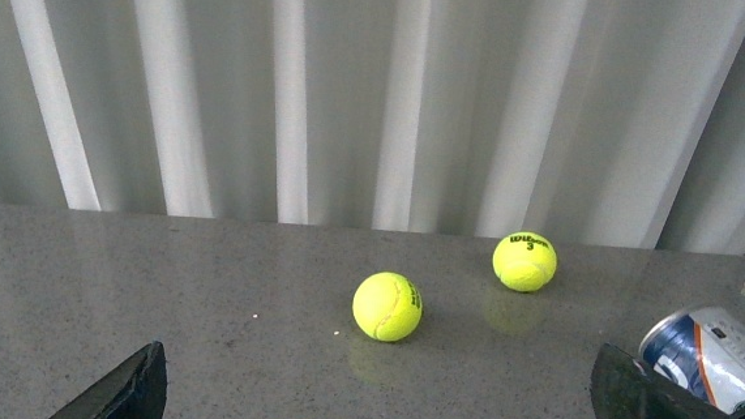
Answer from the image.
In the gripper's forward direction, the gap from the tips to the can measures 21.7 cm.
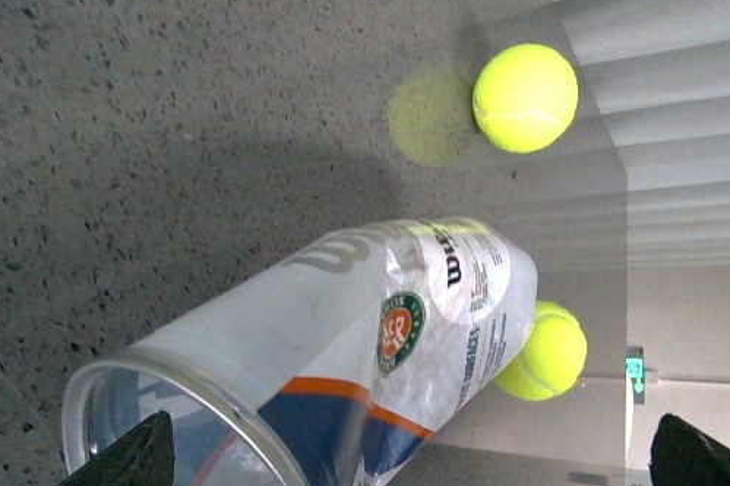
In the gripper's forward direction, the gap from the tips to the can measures 2.2 cm.
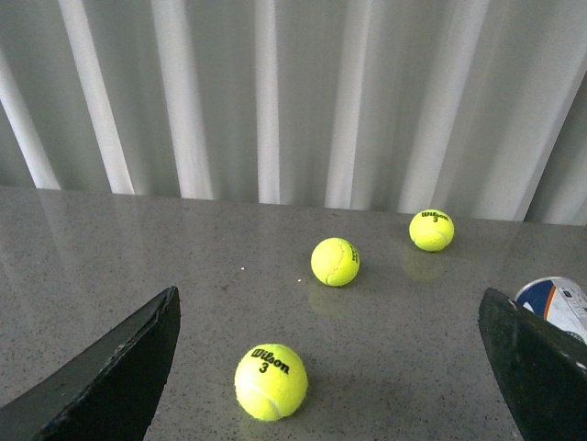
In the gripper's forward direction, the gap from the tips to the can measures 21.9 cm.
